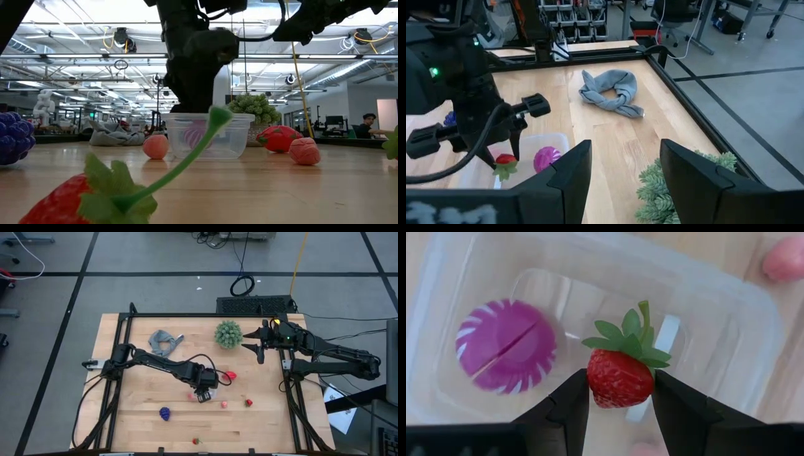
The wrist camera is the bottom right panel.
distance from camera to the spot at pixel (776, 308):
156 mm
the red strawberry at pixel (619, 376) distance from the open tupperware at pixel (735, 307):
119 mm
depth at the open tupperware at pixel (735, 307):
155 mm
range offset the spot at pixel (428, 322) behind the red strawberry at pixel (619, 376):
67 mm
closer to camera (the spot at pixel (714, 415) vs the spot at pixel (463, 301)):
the spot at pixel (714, 415)
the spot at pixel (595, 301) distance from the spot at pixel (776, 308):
130 mm
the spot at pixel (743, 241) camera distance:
151 mm
